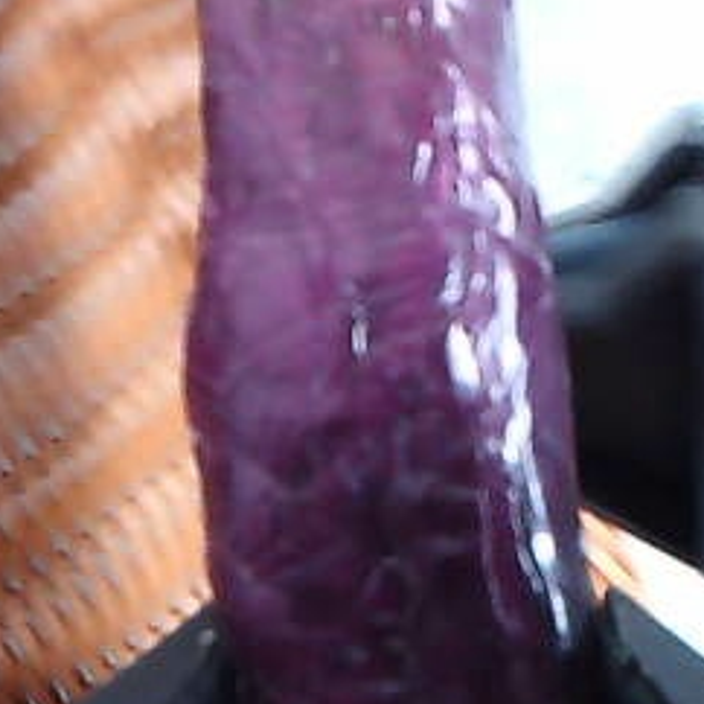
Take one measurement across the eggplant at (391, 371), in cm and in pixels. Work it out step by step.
True size ≈ 3.2 cm
Edge pixels: (188, 393), (561, 354)
Size in the image = √((561 − 188)² + (393 − 354)²) = 375 px
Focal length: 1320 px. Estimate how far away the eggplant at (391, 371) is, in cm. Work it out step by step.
Depth = focal length × true size ÷ size in the image = 1320 × 3.2 ÷ 375 = 11.3 cm
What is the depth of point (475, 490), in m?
0.10
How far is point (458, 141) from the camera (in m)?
0.11
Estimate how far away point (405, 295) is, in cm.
10.6
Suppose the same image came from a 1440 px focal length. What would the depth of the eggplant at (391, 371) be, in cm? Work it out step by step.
Depth = focal length × true size ÷ size in the image = 1440 × 3.2 ÷ 375 = 12.3 cm
